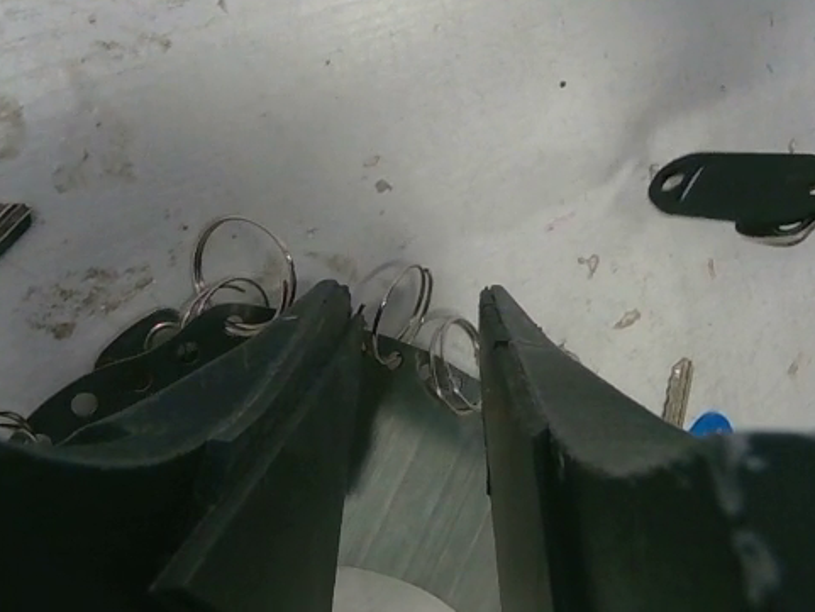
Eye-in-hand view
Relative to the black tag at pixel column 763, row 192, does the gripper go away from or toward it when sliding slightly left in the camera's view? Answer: away from
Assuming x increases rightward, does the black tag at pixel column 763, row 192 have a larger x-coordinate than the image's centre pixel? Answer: yes
